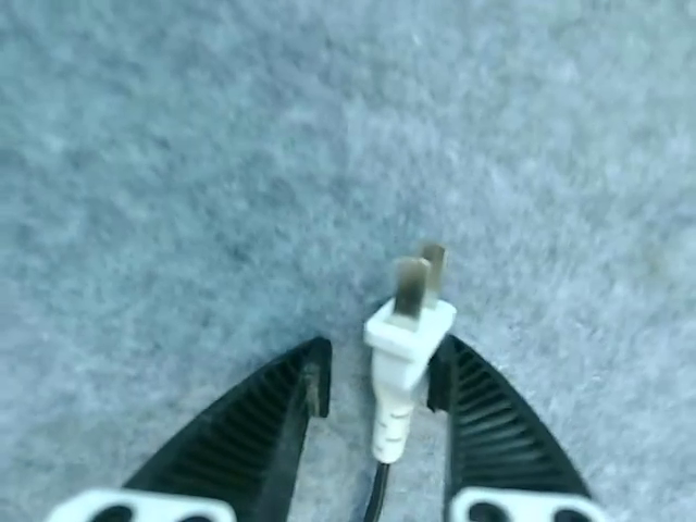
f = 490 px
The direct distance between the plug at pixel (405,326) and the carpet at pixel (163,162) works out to 0.064 meters.
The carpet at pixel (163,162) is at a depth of 0.106 meters.
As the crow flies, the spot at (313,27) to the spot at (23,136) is 0.063 meters.
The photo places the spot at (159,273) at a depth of 0.112 meters.
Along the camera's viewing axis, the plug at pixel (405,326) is 0.110 meters out.
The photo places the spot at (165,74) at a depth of 0.102 meters.
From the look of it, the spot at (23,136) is 0.100 meters from the camera.
